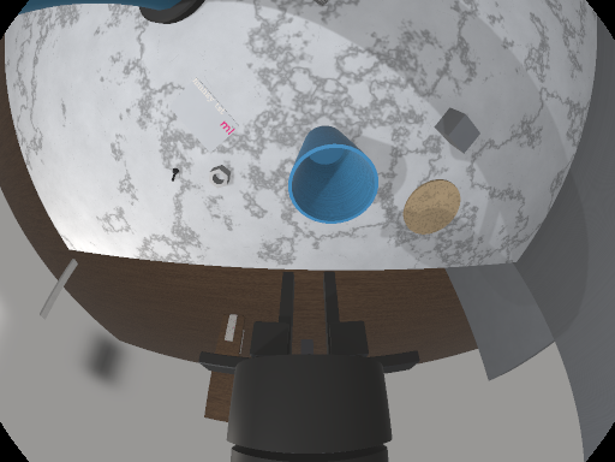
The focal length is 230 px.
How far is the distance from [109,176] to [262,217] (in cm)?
28.3

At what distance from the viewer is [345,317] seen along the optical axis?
2181 mm

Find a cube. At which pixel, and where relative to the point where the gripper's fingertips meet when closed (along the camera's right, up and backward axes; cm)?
(458, 129), offset (17.4, 14.4, -7.5)

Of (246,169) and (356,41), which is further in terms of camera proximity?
(246,169)

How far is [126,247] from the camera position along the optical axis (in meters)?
0.38

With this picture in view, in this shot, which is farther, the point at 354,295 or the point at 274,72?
the point at 354,295

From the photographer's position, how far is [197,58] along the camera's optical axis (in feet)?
0.60

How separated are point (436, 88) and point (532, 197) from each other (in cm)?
33.4

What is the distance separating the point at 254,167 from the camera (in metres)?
0.28

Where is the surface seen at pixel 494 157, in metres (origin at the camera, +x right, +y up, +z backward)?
(0.290, 0.115, -0.252)

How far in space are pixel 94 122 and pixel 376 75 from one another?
0.41 meters

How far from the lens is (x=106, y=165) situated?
25.5cm

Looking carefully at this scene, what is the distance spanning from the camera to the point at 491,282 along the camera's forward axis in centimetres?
103.1

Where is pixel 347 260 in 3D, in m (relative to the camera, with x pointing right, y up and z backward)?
(0.071, -0.052, -0.392)

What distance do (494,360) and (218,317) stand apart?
2528 mm

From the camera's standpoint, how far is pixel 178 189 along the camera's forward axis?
0.29 metres

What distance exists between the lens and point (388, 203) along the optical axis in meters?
0.32

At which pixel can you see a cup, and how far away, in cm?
(332, 178), 24.9 cm

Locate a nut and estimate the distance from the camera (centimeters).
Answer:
(216, 179), 28.2 centimeters

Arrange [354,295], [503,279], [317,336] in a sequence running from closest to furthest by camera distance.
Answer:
1. [503,279]
2. [354,295]
3. [317,336]

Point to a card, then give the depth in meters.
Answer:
(203,114), 0.228 meters

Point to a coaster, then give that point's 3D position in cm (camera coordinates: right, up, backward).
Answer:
(431, 206), at (19.2, 3.8, -31.1)
